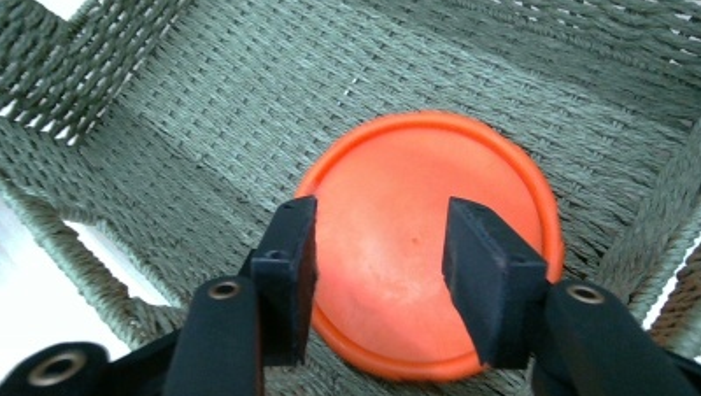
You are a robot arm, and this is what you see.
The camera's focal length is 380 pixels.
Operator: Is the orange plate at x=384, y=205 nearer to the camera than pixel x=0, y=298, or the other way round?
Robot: The orange plate at x=384, y=205.
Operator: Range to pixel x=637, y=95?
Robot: 21.6 centimetres.
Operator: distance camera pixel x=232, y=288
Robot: 7.1 centimetres.
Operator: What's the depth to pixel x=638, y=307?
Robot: 13.8 centimetres.
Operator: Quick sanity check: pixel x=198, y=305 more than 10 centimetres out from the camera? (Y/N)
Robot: N.
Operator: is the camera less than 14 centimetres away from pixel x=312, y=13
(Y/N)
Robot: N.
